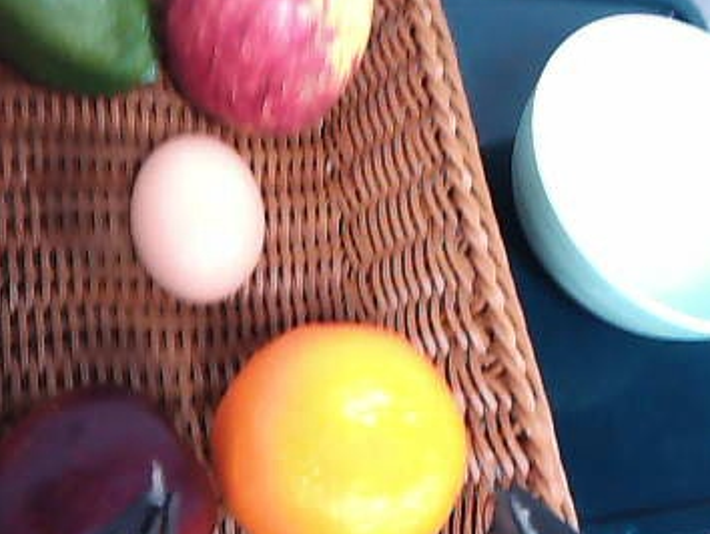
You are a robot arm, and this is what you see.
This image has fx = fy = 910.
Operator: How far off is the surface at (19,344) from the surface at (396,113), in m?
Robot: 0.156
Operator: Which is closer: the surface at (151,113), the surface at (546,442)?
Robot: surface at (546,442)
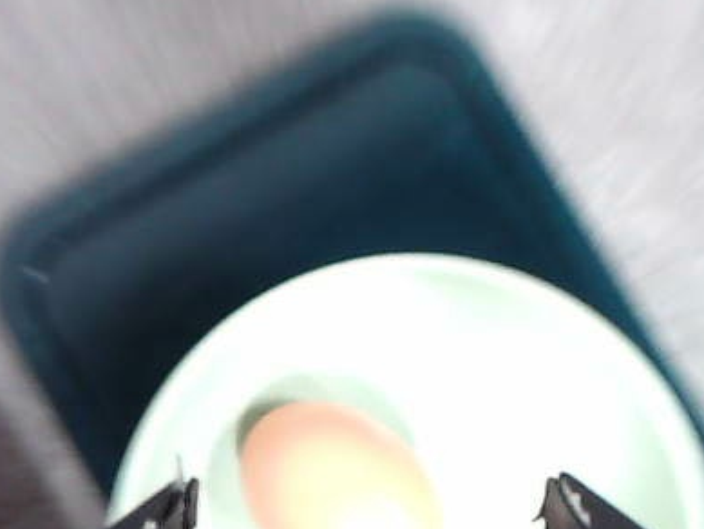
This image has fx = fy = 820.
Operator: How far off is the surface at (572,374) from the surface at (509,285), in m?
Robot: 0.032
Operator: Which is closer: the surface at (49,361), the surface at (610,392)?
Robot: surface at (610,392)
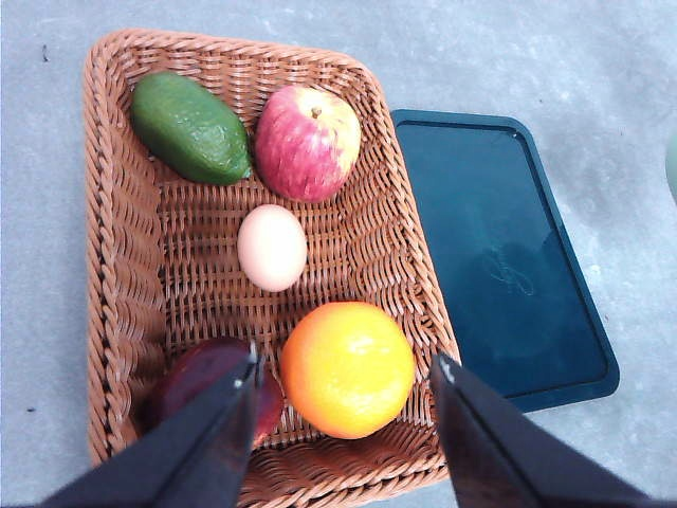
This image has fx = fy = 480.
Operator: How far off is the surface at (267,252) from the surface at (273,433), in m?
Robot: 0.109
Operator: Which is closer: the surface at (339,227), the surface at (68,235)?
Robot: surface at (68,235)
